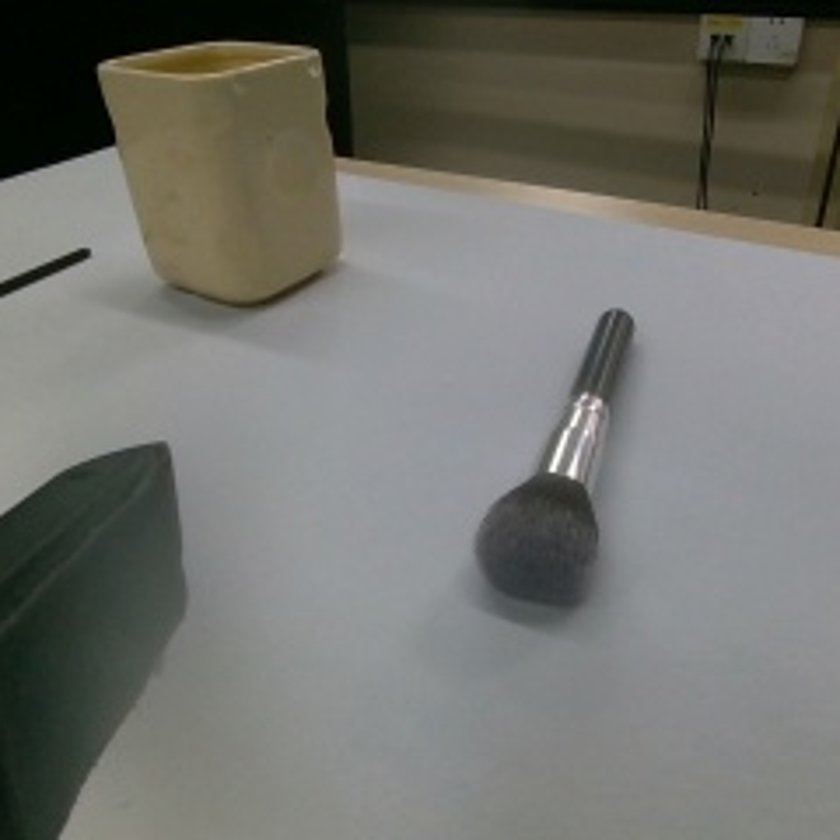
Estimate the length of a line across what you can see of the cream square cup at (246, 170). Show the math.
True size ~ 10.0 cm
Opposite edges: (126, 185), (334, 160)
Size in pixels = sqrt((334 - 126)**2 + (185 - 160)**2) = 209 px
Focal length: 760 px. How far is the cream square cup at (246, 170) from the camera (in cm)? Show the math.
Depth = focal length * true size / size in pixels = 760 * 10.0 / 209 = 36.4 cm
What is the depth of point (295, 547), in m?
0.23
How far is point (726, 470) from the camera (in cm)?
25.9
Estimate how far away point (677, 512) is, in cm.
24.2
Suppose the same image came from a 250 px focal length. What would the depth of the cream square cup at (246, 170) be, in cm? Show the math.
Depth = focal length * true size / size in pixels = 250 * 10.0 / 209 = 12.0 cm
